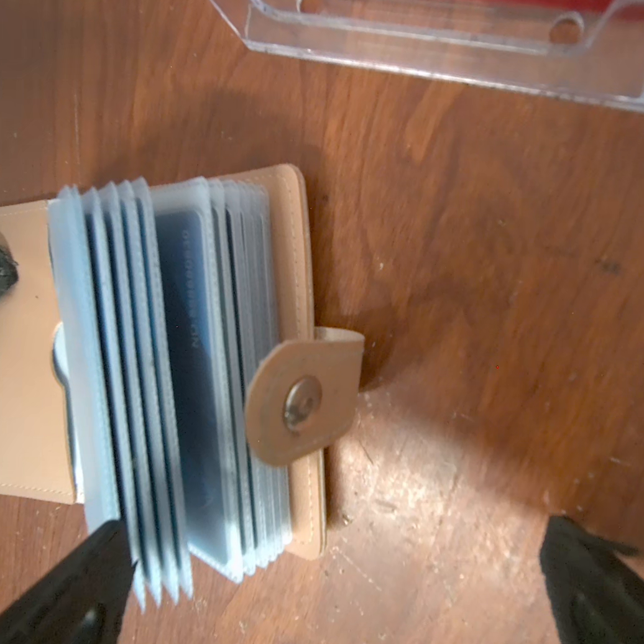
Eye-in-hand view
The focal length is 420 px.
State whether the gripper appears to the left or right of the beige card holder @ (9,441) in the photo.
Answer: right
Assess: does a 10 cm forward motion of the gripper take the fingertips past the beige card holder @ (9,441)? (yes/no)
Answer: yes
